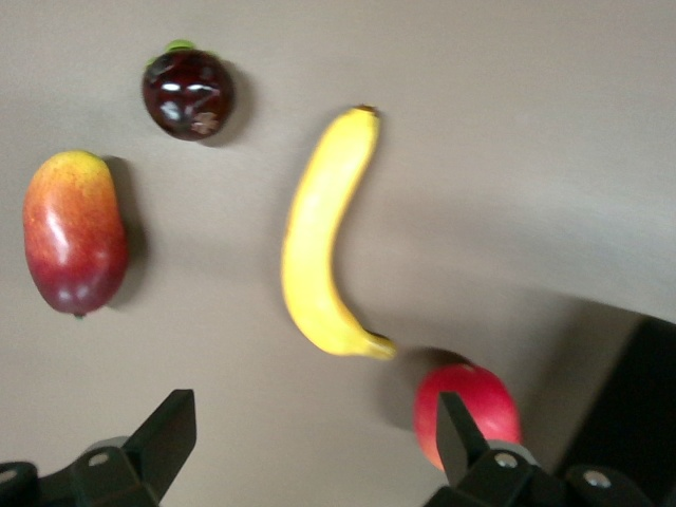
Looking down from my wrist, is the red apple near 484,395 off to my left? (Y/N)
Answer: N
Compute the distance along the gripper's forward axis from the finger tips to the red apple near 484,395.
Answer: Still 0.111 m.
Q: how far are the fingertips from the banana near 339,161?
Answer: 0.172 m, roughly.
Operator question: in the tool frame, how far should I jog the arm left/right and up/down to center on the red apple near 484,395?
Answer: It's 0.108 m to the right and 0.042 m down.
